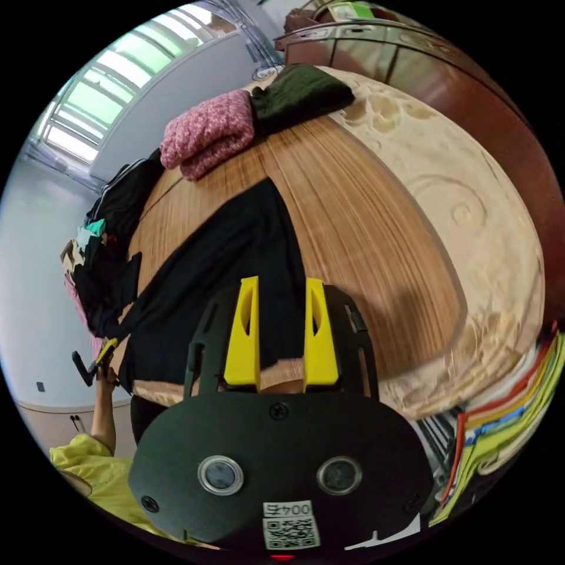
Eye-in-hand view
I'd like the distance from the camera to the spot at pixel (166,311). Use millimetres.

393

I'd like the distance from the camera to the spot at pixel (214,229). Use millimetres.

384

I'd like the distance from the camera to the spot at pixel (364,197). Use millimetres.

260

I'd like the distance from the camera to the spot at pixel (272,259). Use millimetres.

305

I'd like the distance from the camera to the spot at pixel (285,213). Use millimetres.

316

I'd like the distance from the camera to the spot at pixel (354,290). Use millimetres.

243

